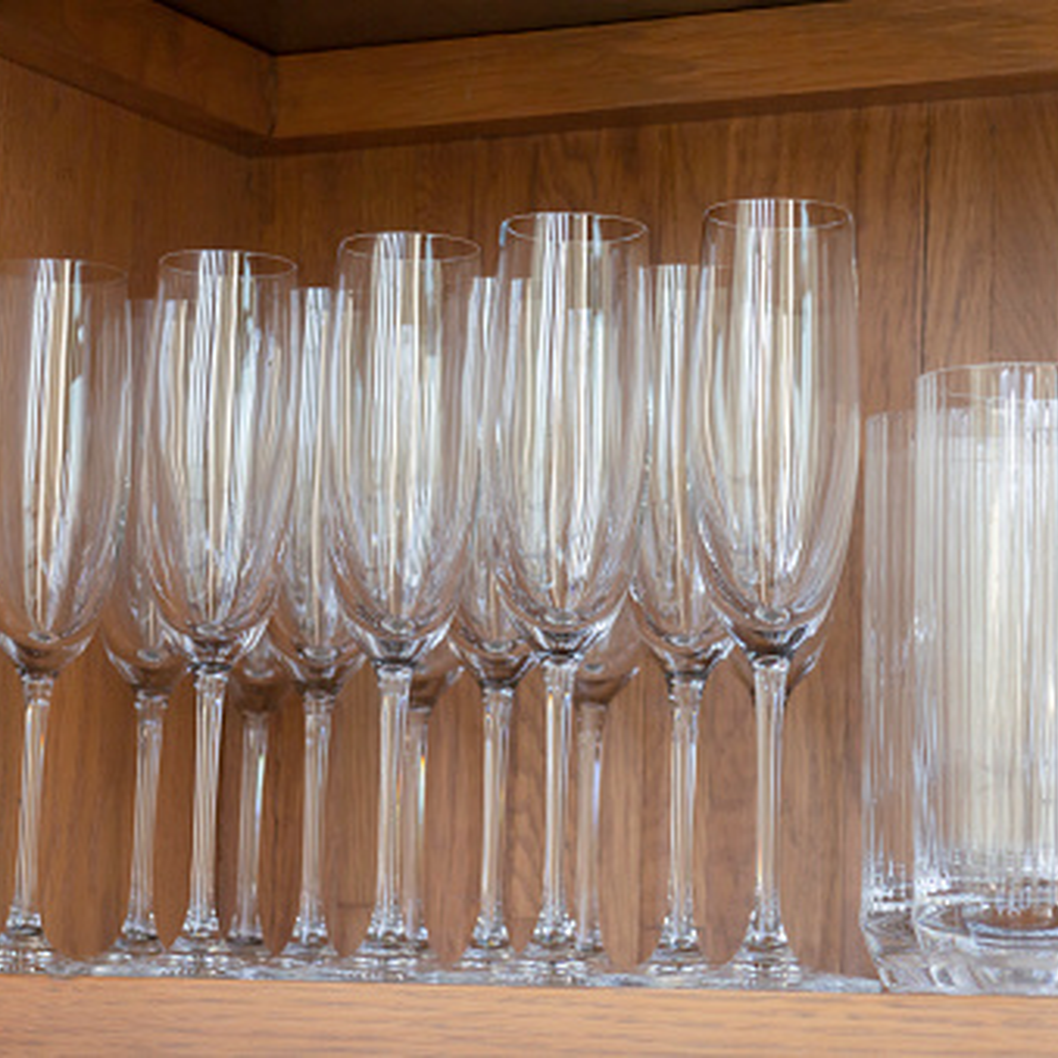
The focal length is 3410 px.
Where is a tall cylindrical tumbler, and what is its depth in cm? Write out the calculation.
Location: (1028, 678)
Opposite edges: (1028, 366), (1028, 990)
Span in pixels = 990 - 366 = 624 px
Real span: about 17.3 cm
Depth = focal length * real span / span in pixels = 3410 * 17.3 / 624 = 94.5 cm
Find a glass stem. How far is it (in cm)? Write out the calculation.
Location: (766, 806)
Opposite edges: (766, 953), (772, 660)
Span in pixels = sqrt((772 - 766)^2 + (953 - 660)^2) = 293 px
Real span: about 8.5 cm
Depth = focal length * real span / span in pixels = 3410 * 8.5 / 293 = 98.9 cm
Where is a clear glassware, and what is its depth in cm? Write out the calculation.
Location: (772, 482)
Opposite edges: (772, 987), (778, 201)
Span in pixels = sqrt((778 - 772)^2 + (987 - 201)^2) = 786 px
Real span: about 22.6 cm
Depth = focal length * real span / span in pixels = 3410 * 22.6 / 786 = 98.0 cm
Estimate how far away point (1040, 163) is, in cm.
118.8
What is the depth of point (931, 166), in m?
1.21
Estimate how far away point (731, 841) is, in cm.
119.7
